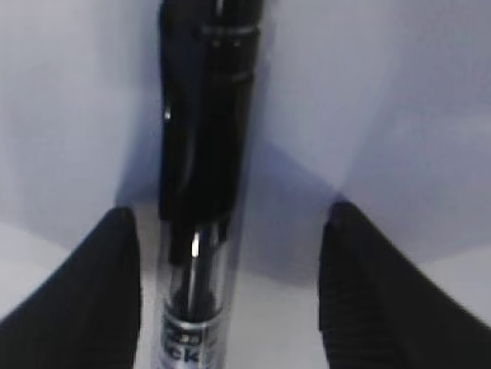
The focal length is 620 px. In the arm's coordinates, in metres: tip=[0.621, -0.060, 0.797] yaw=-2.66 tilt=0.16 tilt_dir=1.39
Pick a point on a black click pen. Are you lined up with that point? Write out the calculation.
Black click pen: pixel (211, 9)
Spot straight below the gripper: (227, 225)
Gap right in the picture ≈ -0.003 m
Gap up in the picture ≈ 0.049 m
Picture right, in the arm's axes = (cos(yaw), sin(yaw)) = (cos(-2.66), sin(-2.66)) = (-0.886, -0.463)
Picture up, in the arm's axes = (-sin(yaw), cos(yaw)) = (0.463, -0.886)
Move = gap right × picture right + gap up × picture up = -0.003 × (-0.886, -0.463) + 0.049 × (0.463, -0.886) = (0.025, -0.042) m
New position = tip + move = (0.621, -0.060) + (0.025, -0.042) = (0.646, -0.102) m
Distance to move = √(0.025² + (-0.042)²) = 0.049 m
Lined up (within 0.02 m)? 0.049 ≥ 0.02, so no
